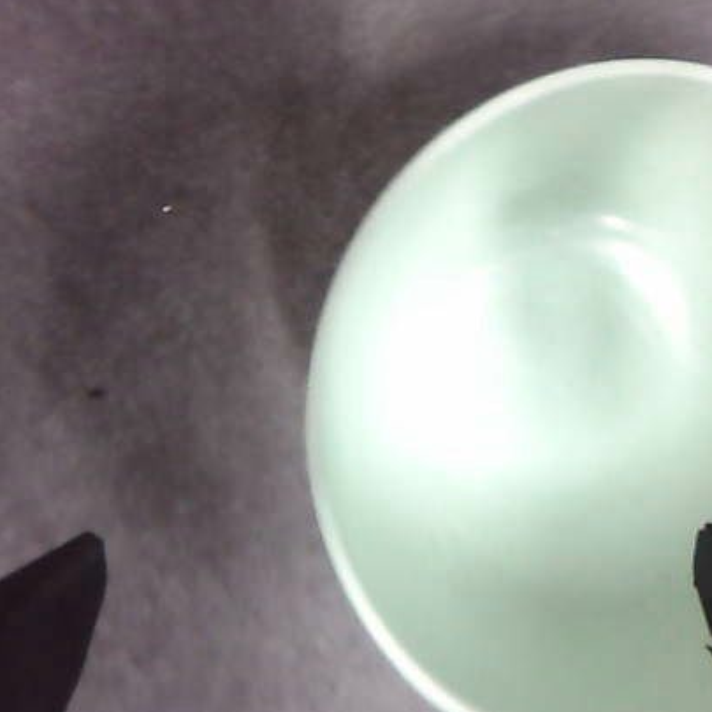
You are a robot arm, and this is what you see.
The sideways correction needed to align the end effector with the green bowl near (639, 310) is 6 cm to the right.
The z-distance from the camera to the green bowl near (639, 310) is 21 cm.
